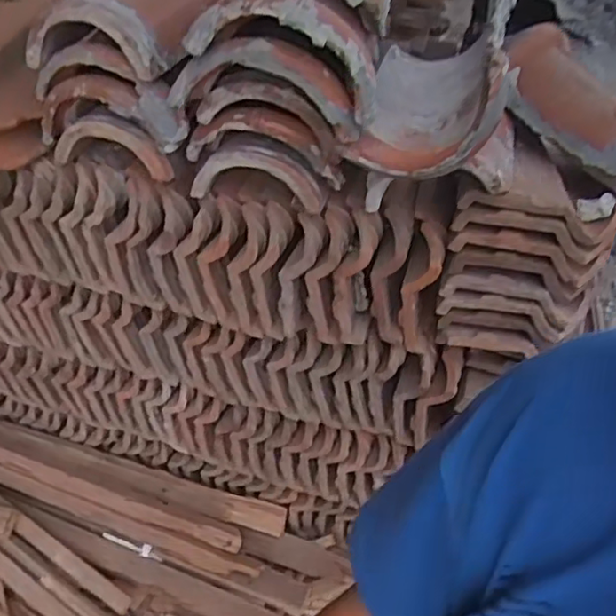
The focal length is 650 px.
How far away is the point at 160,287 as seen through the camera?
41.78 inches

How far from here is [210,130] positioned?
0.887 meters

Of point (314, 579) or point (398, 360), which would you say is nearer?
point (398, 360)

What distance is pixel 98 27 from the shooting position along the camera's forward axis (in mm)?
803

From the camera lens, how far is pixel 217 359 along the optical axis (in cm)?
117.3

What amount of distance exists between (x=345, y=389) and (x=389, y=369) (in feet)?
0.315

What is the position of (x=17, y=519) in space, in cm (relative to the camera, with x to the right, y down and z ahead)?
(-64.3, 46.8, 144.6)

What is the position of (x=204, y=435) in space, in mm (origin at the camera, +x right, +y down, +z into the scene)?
(-214, 263, 1353)

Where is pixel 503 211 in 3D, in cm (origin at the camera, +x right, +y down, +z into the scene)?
(26.7, -13.1, 89.2)

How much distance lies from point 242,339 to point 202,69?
47.5 centimetres

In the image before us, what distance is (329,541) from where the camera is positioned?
150.1 centimetres

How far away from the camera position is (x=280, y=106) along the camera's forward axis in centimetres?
83.5

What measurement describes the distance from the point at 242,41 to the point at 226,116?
0.420 ft

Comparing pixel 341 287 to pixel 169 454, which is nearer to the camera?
pixel 341 287

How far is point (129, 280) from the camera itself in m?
1.066

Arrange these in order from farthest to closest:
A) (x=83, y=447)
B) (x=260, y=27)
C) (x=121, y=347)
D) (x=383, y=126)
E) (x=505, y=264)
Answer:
(x=83, y=447) → (x=121, y=347) → (x=505, y=264) → (x=383, y=126) → (x=260, y=27)

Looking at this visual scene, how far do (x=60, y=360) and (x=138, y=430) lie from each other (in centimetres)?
22.8

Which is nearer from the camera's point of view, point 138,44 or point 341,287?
point 138,44

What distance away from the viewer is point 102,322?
1.189 m

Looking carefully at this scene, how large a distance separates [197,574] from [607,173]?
1.117 meters

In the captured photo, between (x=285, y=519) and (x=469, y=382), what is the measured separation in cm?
57.0

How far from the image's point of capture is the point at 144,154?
92.8 cm

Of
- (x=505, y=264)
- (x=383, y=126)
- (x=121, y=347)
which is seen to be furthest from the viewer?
(x=121, y=347)
